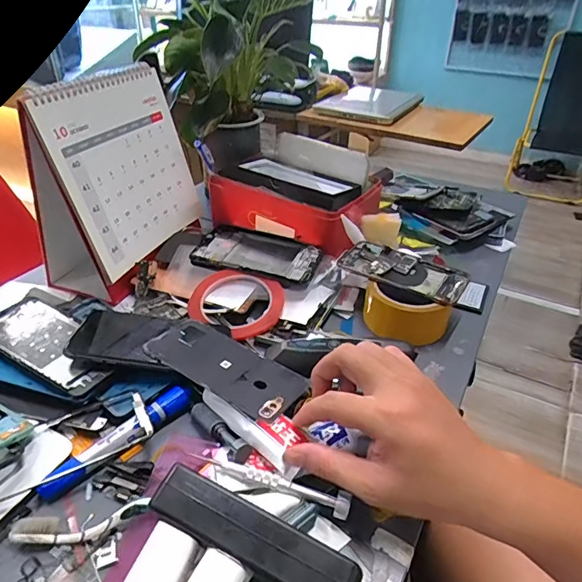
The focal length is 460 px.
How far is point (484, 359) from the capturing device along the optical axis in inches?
59.71

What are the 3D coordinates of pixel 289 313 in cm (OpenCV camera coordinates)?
(-0.2, 2.5, 51.0)

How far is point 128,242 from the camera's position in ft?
1.80

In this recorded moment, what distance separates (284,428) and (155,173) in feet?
1.25

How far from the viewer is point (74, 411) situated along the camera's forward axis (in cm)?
40.2

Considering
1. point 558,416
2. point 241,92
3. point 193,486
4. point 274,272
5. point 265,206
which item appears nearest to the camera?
point 193,486

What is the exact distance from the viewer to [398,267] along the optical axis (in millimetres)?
532

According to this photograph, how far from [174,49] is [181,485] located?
1.882 ft

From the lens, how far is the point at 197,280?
1.847 ft

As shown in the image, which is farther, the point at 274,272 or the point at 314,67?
the point at 314,67

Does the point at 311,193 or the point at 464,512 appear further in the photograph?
the point at 311,193

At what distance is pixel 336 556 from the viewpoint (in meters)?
0.27

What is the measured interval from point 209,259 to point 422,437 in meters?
0.35

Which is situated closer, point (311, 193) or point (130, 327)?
point (130, 327)

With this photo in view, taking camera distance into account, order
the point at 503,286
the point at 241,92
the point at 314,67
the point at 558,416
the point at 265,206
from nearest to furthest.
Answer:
the point at 265,206 < the point at 241,92 < the point at 558,416 < the point at 314,67 < the point at 503,286

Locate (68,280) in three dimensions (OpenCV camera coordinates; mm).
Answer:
(-272, -13, 561)

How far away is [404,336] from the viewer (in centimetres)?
50.0

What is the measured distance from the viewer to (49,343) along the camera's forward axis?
0.45m

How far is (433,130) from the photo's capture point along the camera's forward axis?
5.223 feet

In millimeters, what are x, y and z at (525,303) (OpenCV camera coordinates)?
(930, 51, 1815)

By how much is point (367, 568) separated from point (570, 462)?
46.34 inches

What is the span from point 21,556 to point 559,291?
6.839 feet

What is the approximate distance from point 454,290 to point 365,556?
285 millimetres
